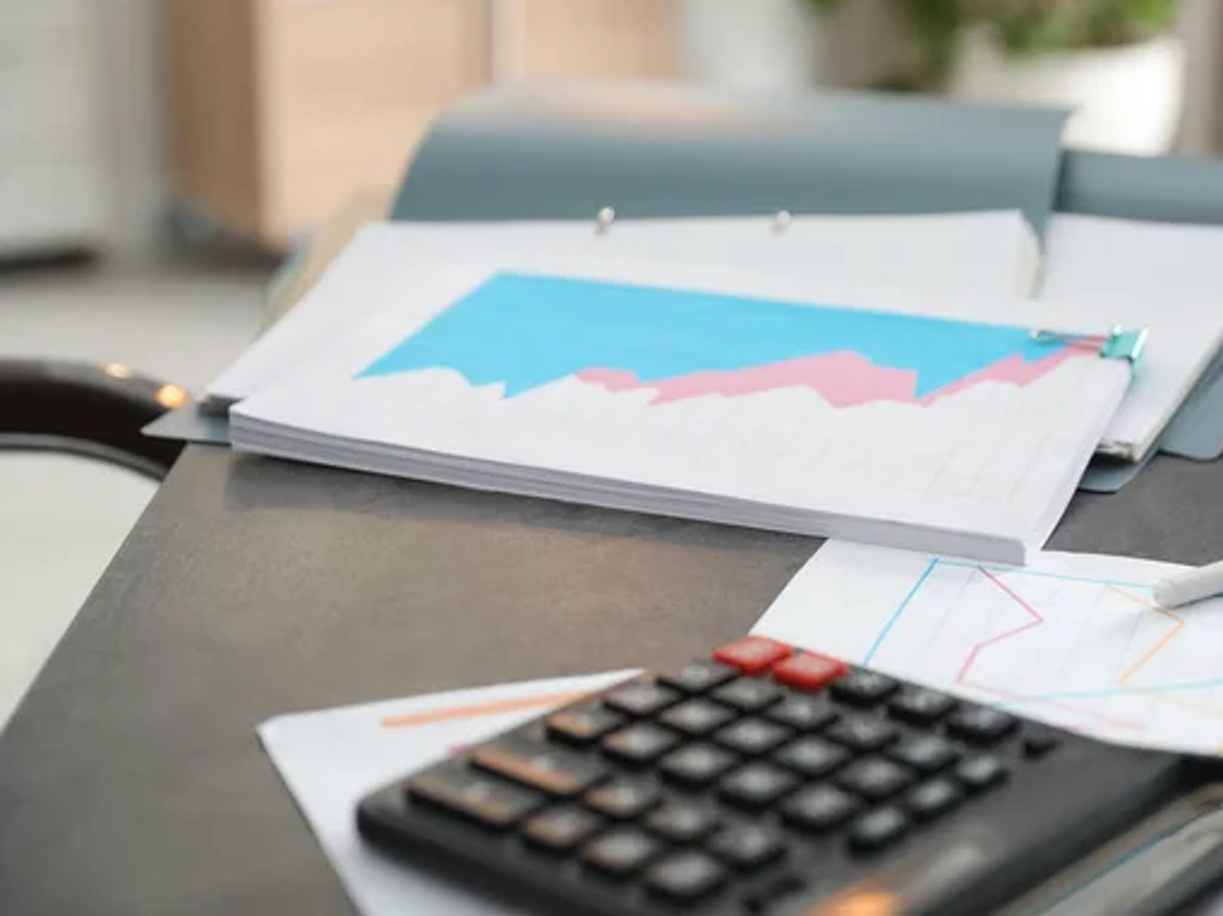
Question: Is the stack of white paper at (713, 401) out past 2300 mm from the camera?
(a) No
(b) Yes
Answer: (a)

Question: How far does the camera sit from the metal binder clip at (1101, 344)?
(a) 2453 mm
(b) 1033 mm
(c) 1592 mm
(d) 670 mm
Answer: (b)

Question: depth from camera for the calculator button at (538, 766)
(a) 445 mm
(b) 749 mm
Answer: (b)

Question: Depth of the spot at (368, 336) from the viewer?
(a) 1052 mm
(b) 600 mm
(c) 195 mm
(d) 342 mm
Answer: (a)

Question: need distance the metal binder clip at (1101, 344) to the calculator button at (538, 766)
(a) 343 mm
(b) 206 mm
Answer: (a)

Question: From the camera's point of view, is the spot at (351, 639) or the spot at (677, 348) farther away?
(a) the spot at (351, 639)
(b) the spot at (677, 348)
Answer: (b)

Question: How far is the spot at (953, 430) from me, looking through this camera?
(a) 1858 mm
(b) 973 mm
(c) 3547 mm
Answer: (b)

